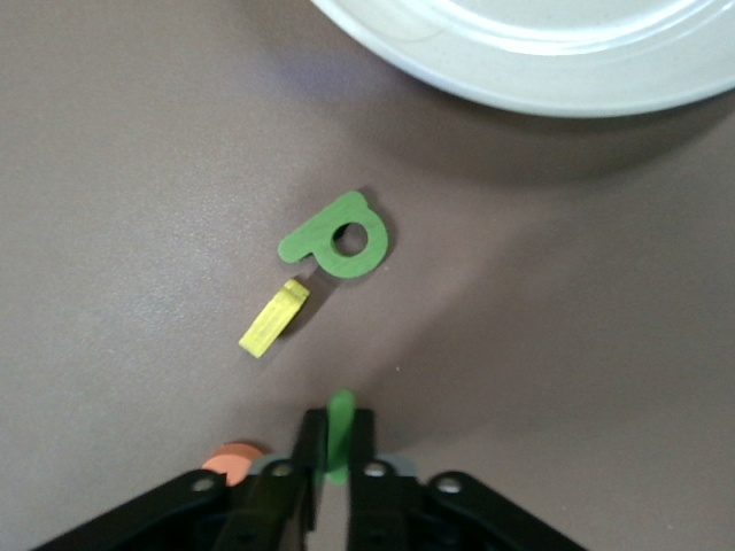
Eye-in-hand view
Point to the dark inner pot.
Dark inner pot not visible.
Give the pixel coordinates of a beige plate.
(517, 71)
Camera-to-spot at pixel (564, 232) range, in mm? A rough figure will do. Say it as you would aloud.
One hundred forty-two millimetres.
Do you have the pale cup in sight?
No.
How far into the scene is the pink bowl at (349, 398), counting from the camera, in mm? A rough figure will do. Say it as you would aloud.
Not found.
